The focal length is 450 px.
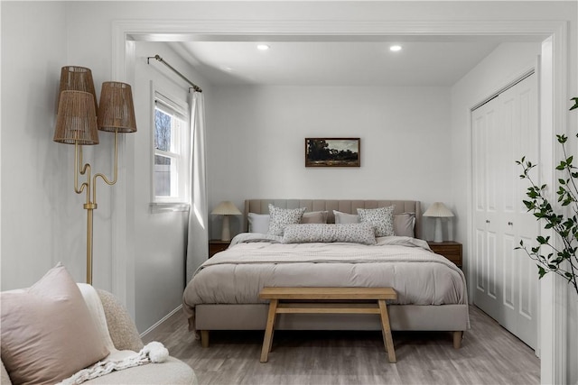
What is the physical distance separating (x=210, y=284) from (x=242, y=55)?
2334 millimetres

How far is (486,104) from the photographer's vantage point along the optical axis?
4578mm

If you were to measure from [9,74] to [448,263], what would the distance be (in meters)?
3.23

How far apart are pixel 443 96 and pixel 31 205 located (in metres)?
4.90

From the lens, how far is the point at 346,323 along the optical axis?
11.7ft

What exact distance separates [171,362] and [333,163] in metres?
4.11

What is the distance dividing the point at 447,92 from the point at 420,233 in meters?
1.82

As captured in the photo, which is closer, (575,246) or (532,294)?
(575,246)

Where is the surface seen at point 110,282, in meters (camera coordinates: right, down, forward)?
(-1.06, 0.54, 2.68)

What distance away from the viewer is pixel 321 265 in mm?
3625

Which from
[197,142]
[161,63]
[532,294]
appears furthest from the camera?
[197,142]

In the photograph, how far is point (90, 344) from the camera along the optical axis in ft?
5.84

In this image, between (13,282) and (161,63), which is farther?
(161,63)

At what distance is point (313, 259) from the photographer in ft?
12.3

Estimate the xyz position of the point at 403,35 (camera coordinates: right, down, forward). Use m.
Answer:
(0.69, -0.95, 2.72)

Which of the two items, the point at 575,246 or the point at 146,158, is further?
the point at 146,158

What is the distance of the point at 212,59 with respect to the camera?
4703 mm

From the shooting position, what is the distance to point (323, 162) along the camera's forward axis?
5762 mm

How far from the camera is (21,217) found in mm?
2270

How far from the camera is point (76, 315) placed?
5.78ft

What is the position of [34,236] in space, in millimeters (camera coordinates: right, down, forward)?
(-1346, 234, 2383)

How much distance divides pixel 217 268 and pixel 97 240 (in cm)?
115

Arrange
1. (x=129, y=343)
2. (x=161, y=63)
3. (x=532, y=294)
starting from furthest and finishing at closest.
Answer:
(x=161, y=63) > (x=532, y=294) > (x=129, y=343)
